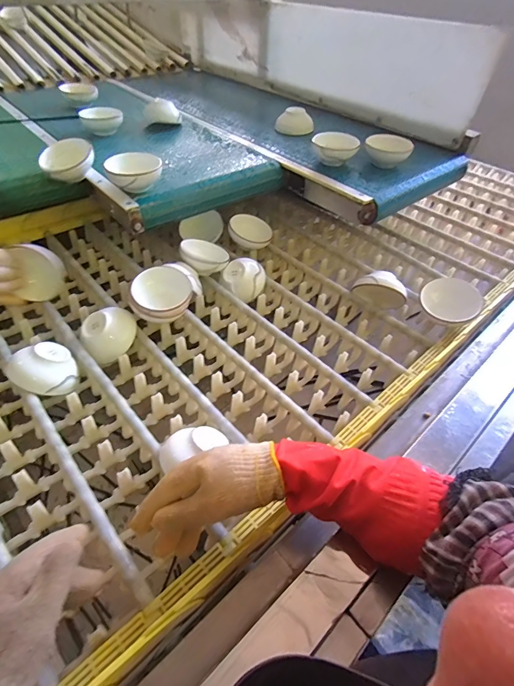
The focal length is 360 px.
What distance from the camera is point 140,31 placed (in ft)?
5.158

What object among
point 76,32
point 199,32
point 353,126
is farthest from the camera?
point 76,32

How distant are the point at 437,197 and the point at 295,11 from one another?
699 mm

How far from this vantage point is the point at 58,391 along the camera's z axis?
0.581 metres

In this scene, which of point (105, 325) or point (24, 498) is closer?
point (24, 498)

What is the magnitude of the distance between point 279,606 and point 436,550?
15.6 cm

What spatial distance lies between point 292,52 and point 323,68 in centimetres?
12.3

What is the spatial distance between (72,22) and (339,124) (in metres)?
1.340

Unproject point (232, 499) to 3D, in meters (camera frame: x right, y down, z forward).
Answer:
(-0.025, 0.156, 0.365)

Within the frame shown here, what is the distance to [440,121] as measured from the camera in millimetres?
1004

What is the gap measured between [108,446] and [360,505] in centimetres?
35.0

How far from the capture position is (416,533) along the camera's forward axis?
345mm

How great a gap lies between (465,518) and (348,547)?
0.146 metres

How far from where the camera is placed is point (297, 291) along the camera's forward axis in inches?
32.19

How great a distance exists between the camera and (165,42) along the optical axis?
5.123 feet

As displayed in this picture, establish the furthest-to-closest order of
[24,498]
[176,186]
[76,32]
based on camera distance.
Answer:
1. [76,32]
2. [176,186]
3. [24,498]

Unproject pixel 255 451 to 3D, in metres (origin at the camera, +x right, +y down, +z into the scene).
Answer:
(-0.002, 0.118, 0.396)

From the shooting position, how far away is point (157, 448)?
1.678 feet

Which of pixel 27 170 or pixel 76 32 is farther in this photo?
pixel 76 32

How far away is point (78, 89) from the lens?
3.561 ft

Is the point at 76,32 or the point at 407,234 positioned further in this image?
the point at 76,32

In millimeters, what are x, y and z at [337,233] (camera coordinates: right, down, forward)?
(216, -297, 986)

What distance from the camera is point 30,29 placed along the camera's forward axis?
144.3cm
